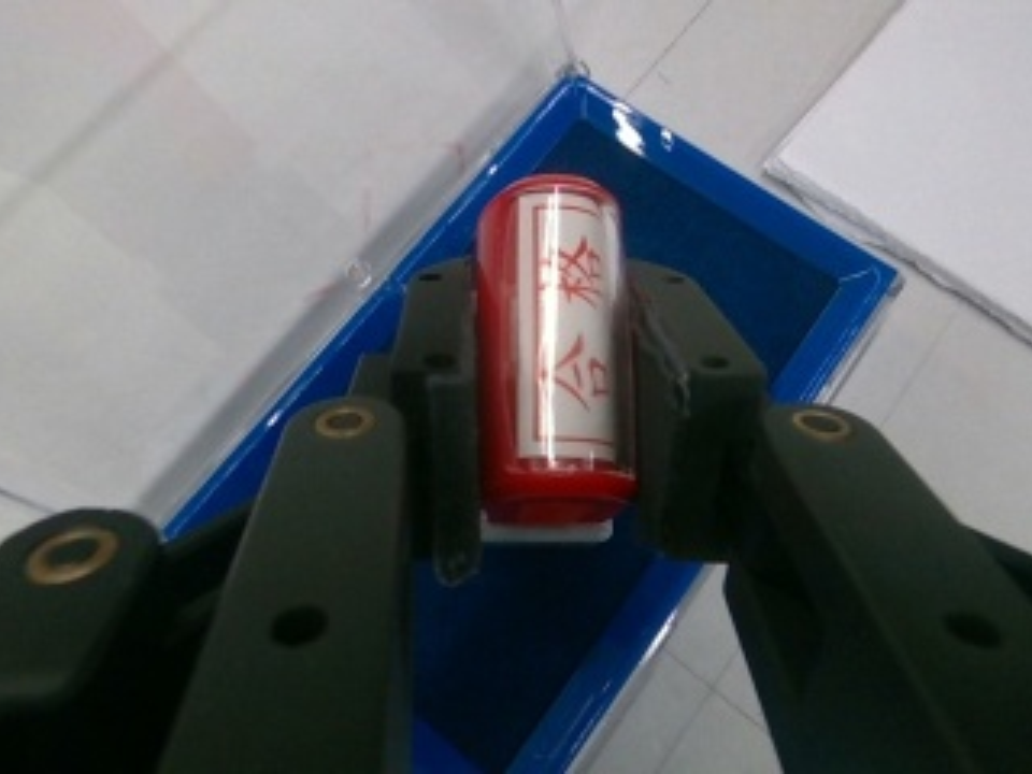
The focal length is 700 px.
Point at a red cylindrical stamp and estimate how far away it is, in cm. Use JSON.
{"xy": [556, 346], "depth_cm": 9.7}
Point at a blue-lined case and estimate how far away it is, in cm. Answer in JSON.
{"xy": [714, 243], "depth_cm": 14.5}
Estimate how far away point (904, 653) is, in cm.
5.0
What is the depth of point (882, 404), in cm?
14.8
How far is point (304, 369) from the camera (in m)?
0.136
